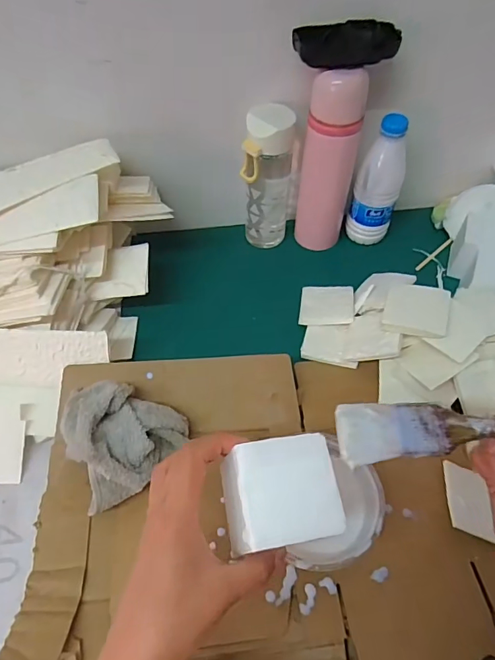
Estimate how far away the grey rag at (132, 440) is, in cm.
43.2
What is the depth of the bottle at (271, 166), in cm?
59.4
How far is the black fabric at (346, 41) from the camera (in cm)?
46.8
